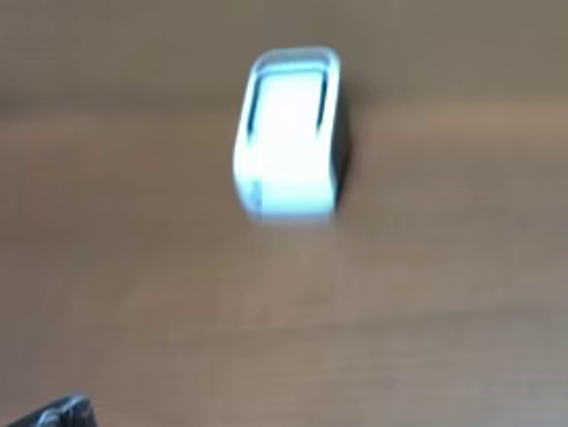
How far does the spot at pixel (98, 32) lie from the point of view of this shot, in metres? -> about 0.788 m
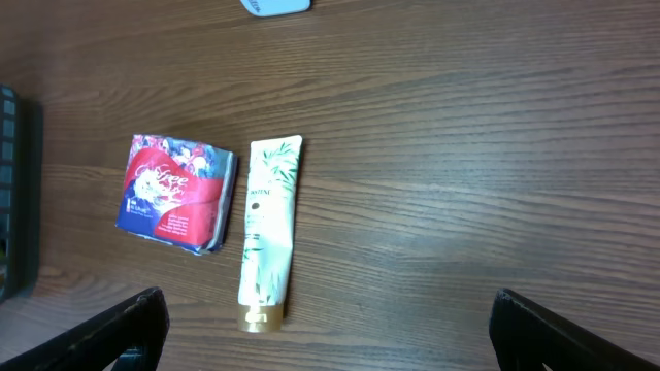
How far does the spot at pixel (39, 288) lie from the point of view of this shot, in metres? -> about 0.518 m
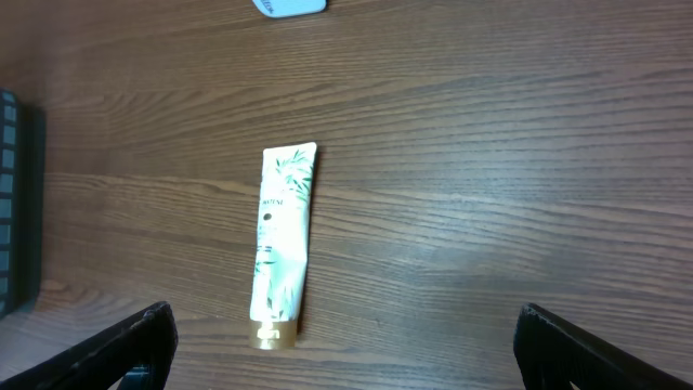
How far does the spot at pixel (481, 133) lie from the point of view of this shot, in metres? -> about 0.342 m
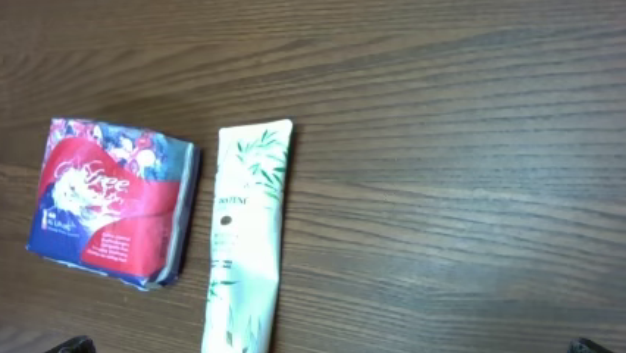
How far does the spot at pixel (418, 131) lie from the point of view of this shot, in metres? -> about 0.362 m
